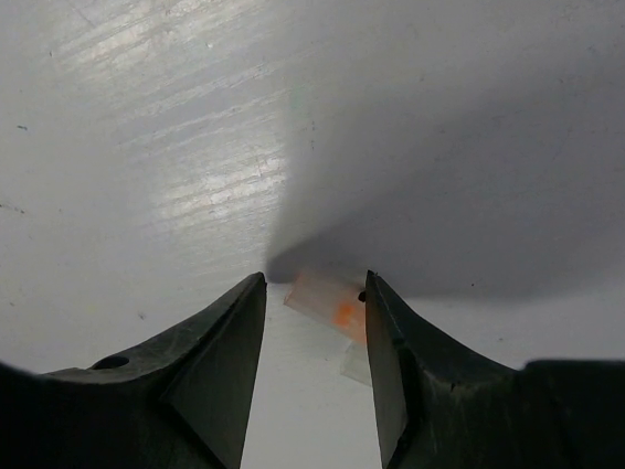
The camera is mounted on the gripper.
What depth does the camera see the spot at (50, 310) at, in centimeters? Estimated at 18.8 cm.
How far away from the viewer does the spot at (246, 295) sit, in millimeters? Somewhere near 126 mm.
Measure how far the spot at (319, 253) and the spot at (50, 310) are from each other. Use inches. About 4.9 in apart.
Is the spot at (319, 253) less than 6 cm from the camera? No
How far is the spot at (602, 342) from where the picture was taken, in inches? Estimated at 5.8 in.
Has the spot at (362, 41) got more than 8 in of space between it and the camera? No
